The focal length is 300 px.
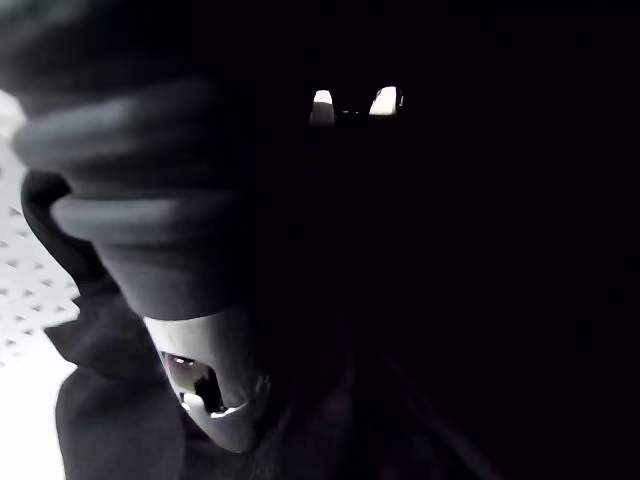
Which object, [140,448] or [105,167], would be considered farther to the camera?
[140,448]

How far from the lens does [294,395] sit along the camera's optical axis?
3.35 inches

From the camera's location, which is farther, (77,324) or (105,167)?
(77,324)

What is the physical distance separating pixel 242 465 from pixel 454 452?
0.06 meters

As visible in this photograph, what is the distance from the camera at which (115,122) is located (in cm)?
4.5

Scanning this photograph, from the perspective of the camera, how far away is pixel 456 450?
0.269 ft

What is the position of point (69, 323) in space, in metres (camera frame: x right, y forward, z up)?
(-0.083, 0.103, -0.025)

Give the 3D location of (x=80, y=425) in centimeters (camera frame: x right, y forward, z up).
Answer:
(-7.3, 9.4, -5.5)

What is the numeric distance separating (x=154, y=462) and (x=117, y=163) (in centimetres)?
8.6

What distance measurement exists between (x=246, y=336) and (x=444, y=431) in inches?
2.52

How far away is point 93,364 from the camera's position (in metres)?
0.10

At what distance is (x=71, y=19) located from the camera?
0.03 metres

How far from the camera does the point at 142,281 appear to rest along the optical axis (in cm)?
5.1

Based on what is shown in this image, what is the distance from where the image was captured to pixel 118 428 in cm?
9.4

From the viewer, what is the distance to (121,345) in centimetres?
10.1

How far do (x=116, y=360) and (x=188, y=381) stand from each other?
5.8 centimetres

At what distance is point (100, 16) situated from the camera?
0.102 feet

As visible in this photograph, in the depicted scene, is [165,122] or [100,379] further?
[100,379]

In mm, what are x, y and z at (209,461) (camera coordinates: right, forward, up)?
(-30, 89, -62)

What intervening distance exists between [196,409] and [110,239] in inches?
1.57

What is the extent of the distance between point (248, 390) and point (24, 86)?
0.06 meters
